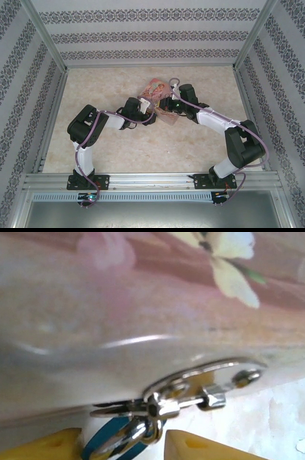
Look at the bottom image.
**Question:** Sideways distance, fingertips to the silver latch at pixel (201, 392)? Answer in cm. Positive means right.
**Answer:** +1.8

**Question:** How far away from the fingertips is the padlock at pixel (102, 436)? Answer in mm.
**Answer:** 11

